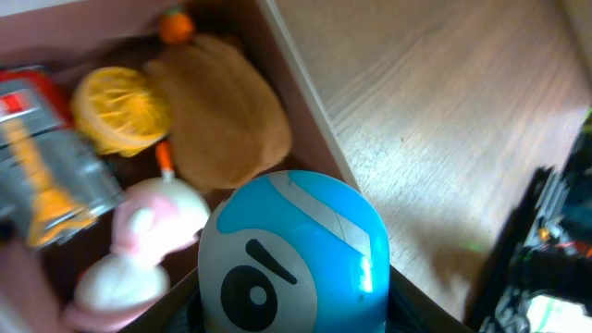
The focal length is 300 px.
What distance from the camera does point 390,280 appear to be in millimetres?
76

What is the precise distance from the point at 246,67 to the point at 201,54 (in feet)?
0.10

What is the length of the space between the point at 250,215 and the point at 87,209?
0.12m

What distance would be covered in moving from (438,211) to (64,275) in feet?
1.29

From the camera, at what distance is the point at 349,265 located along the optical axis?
68 millimetres

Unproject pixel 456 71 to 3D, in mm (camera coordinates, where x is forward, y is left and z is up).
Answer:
(433, -232, 139)

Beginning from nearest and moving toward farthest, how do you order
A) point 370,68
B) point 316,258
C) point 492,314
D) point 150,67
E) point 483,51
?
point 316,258 → point 150,67 → point 370,68 → point 492,314 → point 483,51

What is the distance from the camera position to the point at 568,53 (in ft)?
2.05

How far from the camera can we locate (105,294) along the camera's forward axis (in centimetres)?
17.3

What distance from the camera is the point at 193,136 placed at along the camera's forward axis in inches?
7.66

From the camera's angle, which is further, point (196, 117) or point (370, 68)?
point (370, 68)

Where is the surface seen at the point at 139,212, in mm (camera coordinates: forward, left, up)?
(180, 95, -27)

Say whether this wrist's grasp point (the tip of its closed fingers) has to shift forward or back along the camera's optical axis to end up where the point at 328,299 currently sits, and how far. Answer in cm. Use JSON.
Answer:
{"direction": "back", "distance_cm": 2.9}

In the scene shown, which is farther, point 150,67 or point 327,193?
point 150,67

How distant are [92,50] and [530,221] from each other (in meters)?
0.59

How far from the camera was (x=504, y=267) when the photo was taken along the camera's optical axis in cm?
43.3

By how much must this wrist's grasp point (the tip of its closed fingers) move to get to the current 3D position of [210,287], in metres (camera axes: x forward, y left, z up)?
(-0.023, 0.020, 0.005)

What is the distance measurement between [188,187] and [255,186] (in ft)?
0.47

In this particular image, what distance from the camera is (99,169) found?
0.536 ft

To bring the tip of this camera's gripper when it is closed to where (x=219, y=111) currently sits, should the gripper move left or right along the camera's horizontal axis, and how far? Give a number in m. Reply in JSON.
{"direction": "left", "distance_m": 0.048}

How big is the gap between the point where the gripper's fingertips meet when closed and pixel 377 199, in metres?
0.27

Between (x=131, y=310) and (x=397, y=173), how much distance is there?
0.974ft

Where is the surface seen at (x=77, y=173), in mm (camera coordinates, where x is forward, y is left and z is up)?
(154, 113, -3)

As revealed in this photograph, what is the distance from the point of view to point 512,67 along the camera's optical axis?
1.675ft

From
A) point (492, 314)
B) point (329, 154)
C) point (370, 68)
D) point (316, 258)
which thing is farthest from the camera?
point (492, 314)

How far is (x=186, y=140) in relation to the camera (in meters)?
0.20

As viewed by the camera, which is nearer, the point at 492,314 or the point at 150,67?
the point at 150,67
